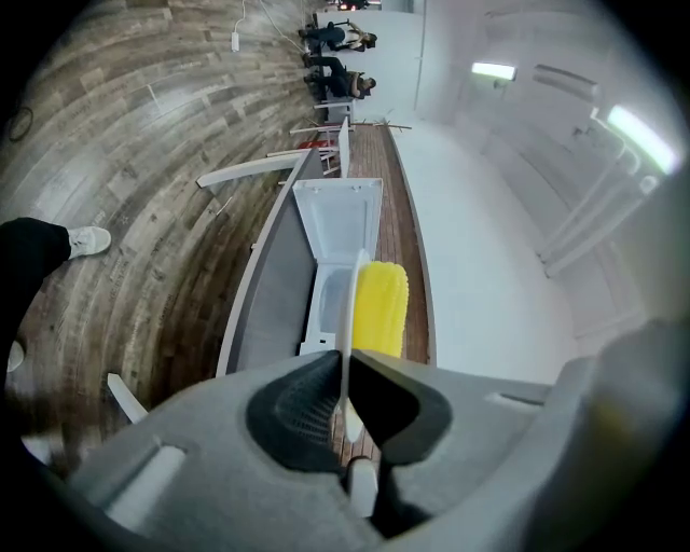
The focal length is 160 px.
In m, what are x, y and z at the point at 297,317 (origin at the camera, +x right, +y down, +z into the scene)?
(-0.163, 0.145, 0.530)

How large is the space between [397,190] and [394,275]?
6.068 feet

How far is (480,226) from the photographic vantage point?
121.4 cm

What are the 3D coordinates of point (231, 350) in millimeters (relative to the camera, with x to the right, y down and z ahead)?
(-213, 143, 252)

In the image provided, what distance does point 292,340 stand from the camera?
499 mm

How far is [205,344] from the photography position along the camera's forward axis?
2.667 ft

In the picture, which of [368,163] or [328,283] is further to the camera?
[368,163]

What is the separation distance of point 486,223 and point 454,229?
439 mm

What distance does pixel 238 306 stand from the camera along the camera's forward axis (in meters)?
0.301

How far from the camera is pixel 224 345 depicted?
0.887 ft

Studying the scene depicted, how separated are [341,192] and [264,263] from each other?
0.267 metres

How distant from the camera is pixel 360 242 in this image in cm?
56.3

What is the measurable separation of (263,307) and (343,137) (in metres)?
1.756

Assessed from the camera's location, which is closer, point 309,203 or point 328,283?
point 309,203

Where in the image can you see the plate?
(347, 314)

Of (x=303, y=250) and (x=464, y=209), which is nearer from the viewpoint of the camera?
(x=303, y=250)

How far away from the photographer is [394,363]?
0.082 metres

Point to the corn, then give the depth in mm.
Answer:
(380, 309), 140 mm

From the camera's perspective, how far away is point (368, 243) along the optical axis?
559 millimetres
